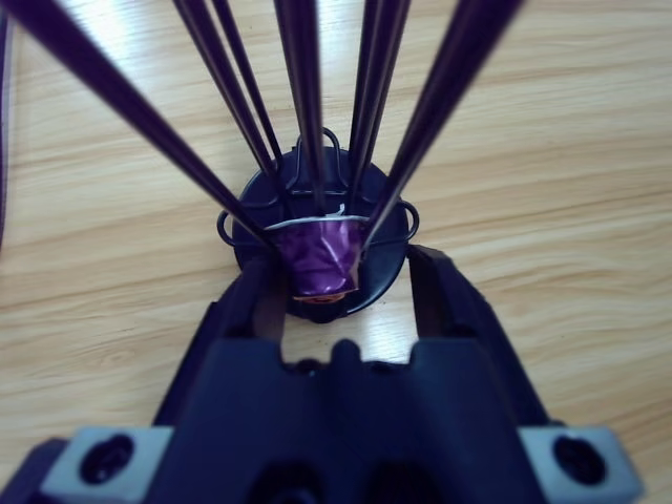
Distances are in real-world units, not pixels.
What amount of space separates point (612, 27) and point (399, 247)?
0.823 feet

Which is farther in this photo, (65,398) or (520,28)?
(520,28)

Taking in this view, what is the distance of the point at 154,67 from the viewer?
20.8cm

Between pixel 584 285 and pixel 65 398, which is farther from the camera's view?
pixel 584 285

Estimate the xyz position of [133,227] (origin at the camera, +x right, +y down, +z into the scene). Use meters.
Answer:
(-0.133, -0.025, 0.197)

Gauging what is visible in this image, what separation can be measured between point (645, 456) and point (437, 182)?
9.07 inches

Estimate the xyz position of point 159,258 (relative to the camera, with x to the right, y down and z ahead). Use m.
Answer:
(-0.117, -0.005, 0.196)

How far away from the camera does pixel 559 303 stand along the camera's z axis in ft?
0.677

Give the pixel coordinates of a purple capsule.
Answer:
[324, 257]

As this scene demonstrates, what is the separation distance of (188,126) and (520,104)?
0.751 feet

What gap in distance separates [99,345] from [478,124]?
0.935 ft

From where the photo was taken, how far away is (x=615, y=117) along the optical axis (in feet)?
0.732

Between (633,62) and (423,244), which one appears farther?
(633,62)

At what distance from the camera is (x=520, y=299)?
0.205 meters

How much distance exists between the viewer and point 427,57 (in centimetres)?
22.1

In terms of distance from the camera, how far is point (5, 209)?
193mm

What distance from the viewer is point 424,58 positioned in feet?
0.725

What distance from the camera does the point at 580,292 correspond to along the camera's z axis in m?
0.208
